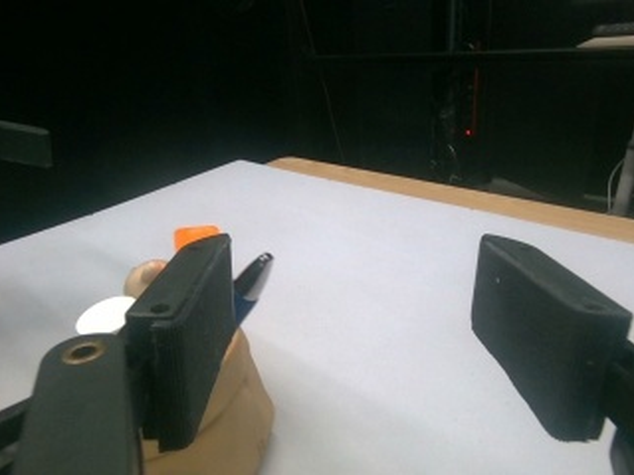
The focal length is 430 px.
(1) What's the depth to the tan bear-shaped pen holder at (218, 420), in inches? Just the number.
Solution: 7
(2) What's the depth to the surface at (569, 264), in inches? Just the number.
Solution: 14
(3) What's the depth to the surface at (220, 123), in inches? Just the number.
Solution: 53
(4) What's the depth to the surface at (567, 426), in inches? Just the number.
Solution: 3
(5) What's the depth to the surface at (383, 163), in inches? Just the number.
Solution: 64
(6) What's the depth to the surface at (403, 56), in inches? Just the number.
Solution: 48
